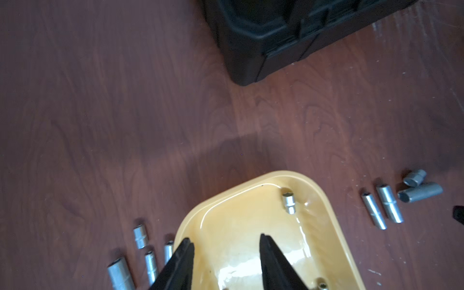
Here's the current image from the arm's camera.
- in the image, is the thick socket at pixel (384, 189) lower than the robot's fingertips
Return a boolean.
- false
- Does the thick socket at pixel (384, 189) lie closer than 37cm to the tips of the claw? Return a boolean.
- true
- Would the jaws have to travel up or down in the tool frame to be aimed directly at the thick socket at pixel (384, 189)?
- down
